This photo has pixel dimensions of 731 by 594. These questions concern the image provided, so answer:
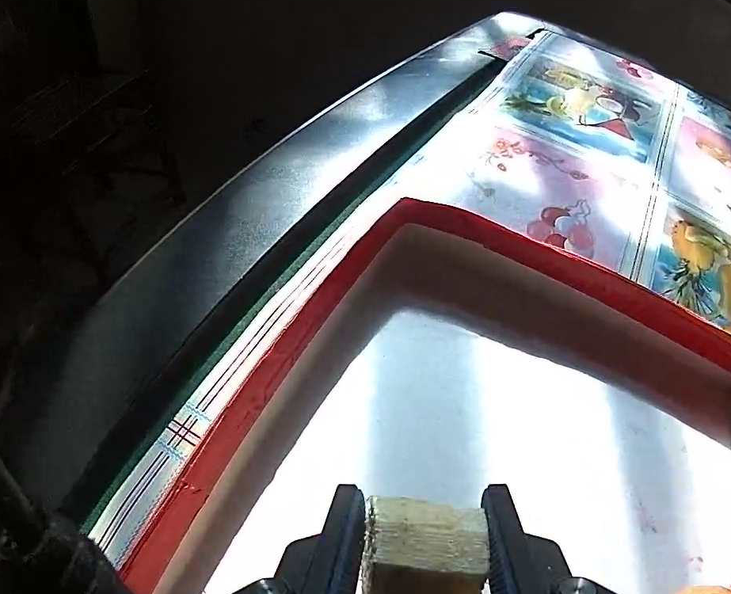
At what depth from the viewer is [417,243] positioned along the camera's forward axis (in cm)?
23.1

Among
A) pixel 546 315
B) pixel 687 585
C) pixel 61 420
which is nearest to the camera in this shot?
pixel 687 585

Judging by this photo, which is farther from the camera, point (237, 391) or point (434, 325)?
point (434, 325)

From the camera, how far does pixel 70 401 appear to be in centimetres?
18.3

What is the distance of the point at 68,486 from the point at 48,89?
1.516 metres

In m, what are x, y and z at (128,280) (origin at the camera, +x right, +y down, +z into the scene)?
(-0.120, -0.012, 0.228)

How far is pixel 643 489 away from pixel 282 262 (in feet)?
0.636

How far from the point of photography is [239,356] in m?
0.208

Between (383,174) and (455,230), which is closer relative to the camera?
(455,230)

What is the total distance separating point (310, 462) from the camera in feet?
0.565

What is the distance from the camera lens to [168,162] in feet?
4.483

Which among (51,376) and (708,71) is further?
(708,71)

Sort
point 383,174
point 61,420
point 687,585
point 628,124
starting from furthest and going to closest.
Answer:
1. point 628,124
2. point 383,174
3. point 61,420
4. point 687,585

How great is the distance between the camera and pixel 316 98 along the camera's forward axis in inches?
56.53

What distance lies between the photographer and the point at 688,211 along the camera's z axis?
0.926 feet

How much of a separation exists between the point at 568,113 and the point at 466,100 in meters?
0.084

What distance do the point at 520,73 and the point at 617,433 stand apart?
339mm

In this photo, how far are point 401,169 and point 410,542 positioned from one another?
9.41 inches

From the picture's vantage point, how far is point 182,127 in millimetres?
1669

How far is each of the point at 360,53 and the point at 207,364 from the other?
129.3 centimetres

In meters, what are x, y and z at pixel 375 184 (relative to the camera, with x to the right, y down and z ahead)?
(0.005, -0.067, 0.285)

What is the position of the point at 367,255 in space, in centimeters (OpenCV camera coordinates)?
(0.1, -1.8, 21.5)

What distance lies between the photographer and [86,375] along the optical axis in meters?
0.192
